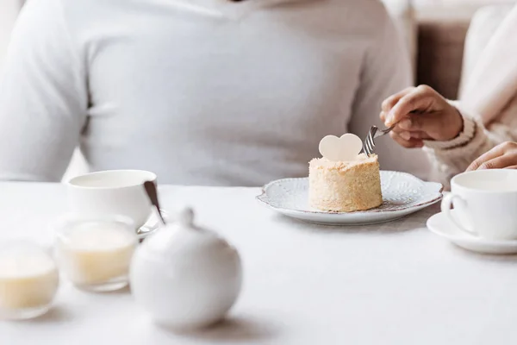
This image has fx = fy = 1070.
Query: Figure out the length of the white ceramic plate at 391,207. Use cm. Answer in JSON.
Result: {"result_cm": 21.5}
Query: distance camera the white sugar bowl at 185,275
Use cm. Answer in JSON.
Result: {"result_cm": 91.2}
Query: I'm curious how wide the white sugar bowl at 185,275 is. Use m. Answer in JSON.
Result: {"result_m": 0.094}
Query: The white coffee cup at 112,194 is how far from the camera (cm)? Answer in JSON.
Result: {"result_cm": 113.2}
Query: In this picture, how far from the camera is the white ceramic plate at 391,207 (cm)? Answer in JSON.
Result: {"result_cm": 123.4}
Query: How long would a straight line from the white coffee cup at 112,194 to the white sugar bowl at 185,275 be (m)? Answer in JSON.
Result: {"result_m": 0.247}
